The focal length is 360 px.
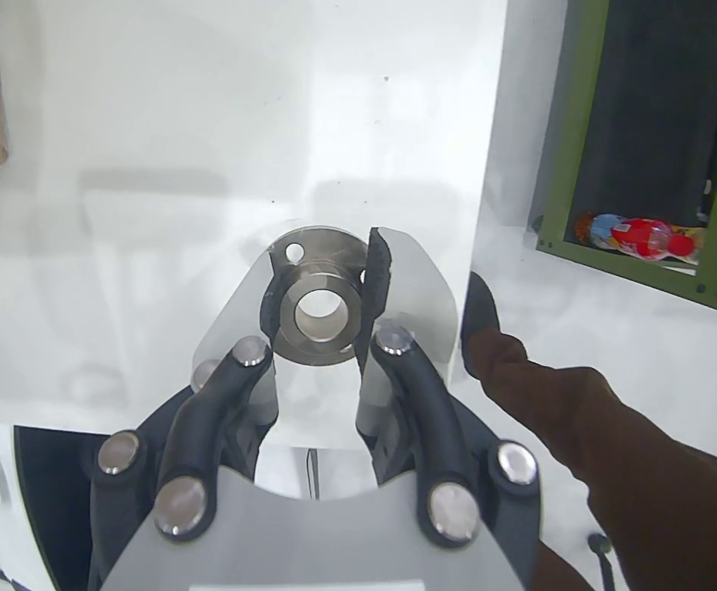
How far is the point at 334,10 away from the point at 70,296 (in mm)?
201

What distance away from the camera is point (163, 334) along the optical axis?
19.4 centimetres

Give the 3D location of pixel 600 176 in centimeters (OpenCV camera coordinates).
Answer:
(46.7, -22.9, 69.9)

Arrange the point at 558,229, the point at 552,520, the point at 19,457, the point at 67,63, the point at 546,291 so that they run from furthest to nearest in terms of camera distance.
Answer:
the point at 552,520, the point at 546,291, the point at 558,229, the point at 19,457, the point at 67,63

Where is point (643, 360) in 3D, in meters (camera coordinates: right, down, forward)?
(0.753, 0.174, 0.995)

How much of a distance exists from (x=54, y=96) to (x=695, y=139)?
1.02 meters

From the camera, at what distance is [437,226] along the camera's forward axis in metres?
0.19

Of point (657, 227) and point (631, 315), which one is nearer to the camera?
point (657, 227)

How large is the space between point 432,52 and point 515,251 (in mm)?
768

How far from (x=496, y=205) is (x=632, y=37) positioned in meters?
0.39

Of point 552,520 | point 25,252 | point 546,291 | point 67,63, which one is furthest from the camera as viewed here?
point 552,520

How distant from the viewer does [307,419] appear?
8.58 inches

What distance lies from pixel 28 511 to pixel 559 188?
1068mm

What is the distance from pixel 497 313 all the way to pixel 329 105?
0.81 m

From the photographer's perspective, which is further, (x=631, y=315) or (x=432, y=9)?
(x=631, y=315)

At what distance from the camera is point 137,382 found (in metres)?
0.20

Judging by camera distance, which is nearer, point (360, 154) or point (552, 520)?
point (360, 154)

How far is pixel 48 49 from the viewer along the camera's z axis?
0.14m

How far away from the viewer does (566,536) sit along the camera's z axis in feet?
3.75

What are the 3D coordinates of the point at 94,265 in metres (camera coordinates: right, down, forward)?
(-0.142, -0.015, 0.178)

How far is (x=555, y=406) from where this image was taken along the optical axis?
552 mm

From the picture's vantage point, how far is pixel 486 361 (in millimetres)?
787

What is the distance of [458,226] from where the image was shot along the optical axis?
0.19 m
